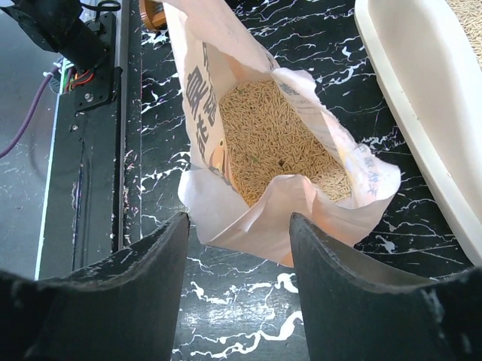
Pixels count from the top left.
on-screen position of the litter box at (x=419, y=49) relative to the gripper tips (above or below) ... Above.
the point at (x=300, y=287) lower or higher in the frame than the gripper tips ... Lower.
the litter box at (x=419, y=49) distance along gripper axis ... 5.4 in.
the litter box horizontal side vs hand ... Right.
